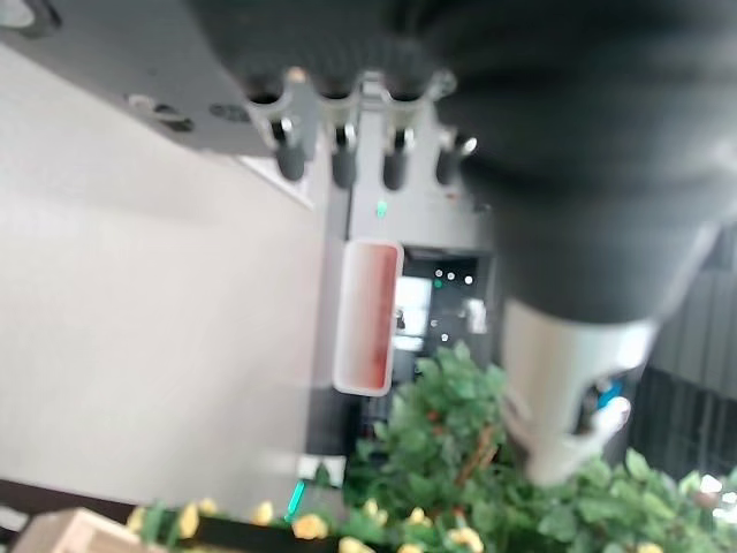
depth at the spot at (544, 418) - 118 mm
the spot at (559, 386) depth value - 107 mm
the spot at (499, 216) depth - 85 mm
